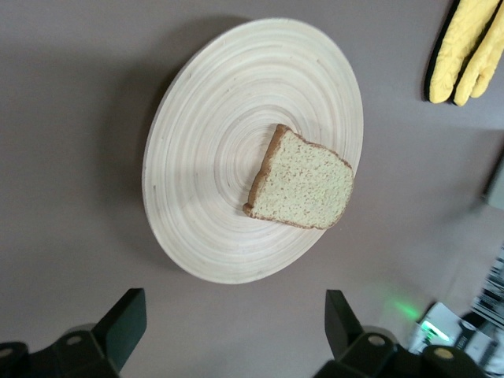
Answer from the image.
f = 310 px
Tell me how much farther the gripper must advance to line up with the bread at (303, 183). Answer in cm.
23.6 cm

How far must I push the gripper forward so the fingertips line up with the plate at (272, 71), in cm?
17.7 cm

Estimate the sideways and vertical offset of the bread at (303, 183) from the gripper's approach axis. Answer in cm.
7.3 cm to the right, 5.4 cm up

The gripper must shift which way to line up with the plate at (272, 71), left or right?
right

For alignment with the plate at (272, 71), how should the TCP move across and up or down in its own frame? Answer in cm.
2.9 cm to the right, 17.7 cm up

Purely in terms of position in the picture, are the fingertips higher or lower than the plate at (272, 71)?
lower

